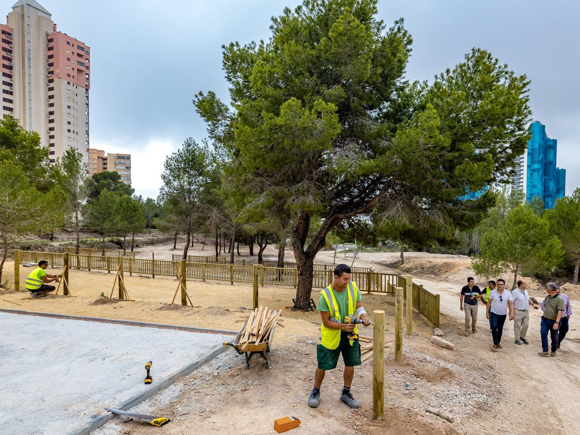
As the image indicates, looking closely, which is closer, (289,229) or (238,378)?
(238,378)

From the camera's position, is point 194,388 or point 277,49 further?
point 277,49

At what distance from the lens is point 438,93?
406 inches

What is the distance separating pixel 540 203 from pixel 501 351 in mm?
28228

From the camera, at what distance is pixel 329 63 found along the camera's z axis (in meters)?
11.1

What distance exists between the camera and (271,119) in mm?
10392

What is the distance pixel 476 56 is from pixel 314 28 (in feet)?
16.6

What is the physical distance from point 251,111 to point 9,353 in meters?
8.06

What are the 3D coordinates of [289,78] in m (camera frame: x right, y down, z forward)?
(0.06, -4.30, 11.36)

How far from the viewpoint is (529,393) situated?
560cm

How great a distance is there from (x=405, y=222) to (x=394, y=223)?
14.9 inches

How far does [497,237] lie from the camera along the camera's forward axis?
17.9m

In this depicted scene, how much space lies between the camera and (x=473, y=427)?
420 cm

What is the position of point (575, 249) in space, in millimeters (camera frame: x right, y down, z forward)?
(18976, 2075, 21940)

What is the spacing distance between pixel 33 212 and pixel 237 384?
16247 mm

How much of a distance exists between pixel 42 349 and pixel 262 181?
7.20 m

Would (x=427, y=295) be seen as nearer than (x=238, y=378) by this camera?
No

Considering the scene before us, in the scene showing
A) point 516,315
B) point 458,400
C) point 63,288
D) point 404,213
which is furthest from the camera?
point 63,288

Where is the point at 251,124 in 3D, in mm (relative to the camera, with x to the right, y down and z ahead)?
(-1104, -2783, 11111)

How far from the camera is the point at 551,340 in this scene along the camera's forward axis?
8.40 m

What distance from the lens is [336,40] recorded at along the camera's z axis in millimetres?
10344

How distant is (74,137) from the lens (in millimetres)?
82263

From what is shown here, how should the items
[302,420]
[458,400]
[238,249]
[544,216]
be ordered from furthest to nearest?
[238,249] → [544,216] → [458,400] → [302,420]
